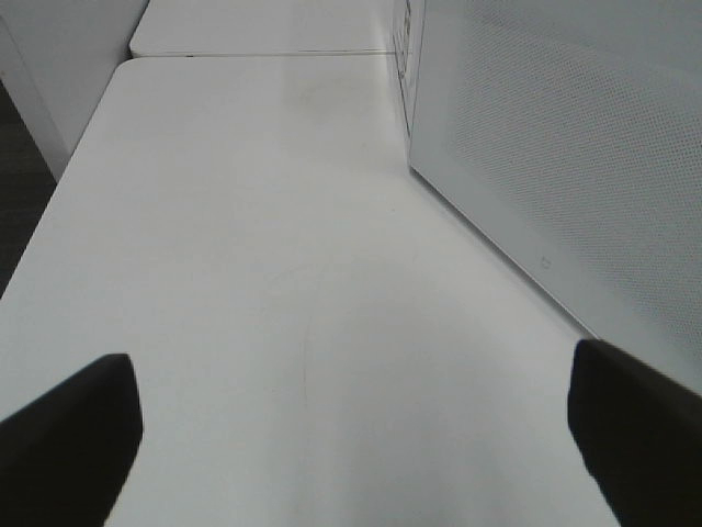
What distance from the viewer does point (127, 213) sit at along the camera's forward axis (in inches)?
20.12

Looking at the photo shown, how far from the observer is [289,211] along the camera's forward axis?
0.511 meters

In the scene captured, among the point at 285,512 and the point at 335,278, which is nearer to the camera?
the point at 285,512

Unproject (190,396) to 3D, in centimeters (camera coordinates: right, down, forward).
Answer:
(-11.2, 11.1, 38.6)

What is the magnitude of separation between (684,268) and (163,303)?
0.368m

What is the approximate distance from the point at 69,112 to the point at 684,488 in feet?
2.037

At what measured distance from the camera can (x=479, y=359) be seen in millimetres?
404

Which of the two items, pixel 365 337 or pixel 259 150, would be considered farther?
pixel 259 150

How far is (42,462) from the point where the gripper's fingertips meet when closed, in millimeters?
60

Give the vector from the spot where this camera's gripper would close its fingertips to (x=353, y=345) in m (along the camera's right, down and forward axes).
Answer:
(0.004, 0.049, 0.292)

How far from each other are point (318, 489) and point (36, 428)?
287 mm

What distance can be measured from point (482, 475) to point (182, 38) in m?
0.645

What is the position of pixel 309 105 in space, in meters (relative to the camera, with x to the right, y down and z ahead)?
(-0.045, -0.155, 0.626)

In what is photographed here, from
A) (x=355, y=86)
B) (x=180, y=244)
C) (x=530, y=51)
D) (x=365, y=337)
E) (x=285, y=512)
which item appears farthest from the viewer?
(x=355, y=86)

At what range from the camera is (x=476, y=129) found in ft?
1.426

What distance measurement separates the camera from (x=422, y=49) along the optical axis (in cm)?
46.0

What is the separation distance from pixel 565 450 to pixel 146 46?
0.669 m

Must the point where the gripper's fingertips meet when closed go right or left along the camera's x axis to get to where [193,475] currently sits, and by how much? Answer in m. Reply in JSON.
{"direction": "left", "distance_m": 0.099}

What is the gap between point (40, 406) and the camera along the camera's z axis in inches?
3.69

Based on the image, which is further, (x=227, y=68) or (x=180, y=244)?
(x=227, y=68)

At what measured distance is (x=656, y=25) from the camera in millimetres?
279

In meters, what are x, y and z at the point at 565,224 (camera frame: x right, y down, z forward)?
(0.155, -0.011, 0.391)

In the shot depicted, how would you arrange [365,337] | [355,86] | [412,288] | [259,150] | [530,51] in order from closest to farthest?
1. [530,51]
2. [365,337]
3. [412,288]
4. [259,150]
5. [355,86]

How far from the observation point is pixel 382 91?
0.643 m

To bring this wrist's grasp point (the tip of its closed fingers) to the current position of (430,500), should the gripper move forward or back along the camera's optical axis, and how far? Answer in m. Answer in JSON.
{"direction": "forward", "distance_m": 0.217}

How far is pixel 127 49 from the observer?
0.718 m

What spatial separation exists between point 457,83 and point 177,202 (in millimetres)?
281
